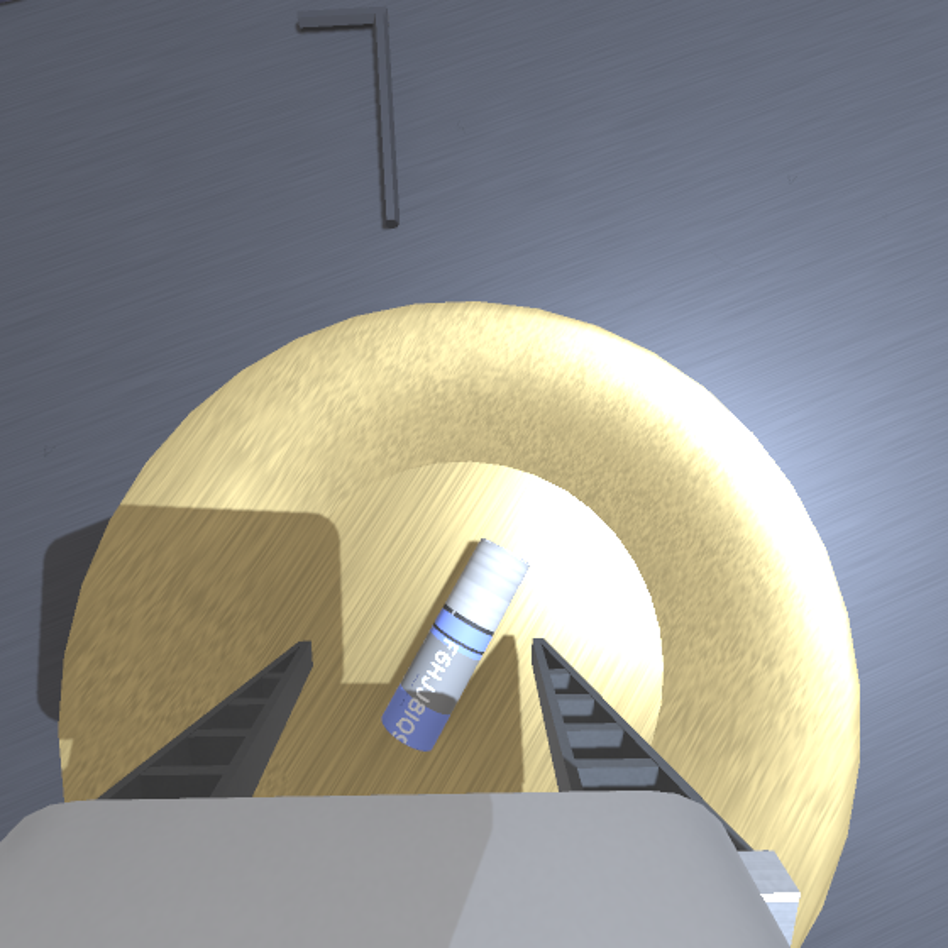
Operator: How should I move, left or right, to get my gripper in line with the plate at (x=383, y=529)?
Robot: Easy: left.
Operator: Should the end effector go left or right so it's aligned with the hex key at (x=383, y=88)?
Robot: From what I can see, left.
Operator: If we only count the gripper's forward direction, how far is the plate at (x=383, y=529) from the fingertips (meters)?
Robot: 0.024 m ahead.
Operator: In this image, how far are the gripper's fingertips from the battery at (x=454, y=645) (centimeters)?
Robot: 0.8 cm away.
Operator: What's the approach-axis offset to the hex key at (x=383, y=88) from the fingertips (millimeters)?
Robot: It's 77 mm.
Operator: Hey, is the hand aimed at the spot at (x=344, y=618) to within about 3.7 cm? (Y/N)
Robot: Y
